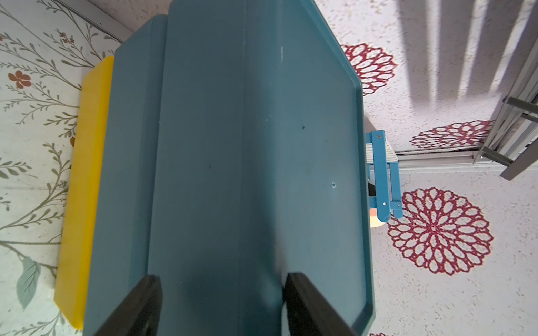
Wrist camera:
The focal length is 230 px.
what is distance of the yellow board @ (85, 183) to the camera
Roughly 6.4 in.

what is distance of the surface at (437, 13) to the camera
Roughly 11.7 in.

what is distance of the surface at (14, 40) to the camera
Roughly 6.2 in.

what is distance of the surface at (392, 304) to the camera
Roughly 30.1 in.

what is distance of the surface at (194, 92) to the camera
Roughly 4.3 in.

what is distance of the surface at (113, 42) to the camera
Roughly 9.0 in.

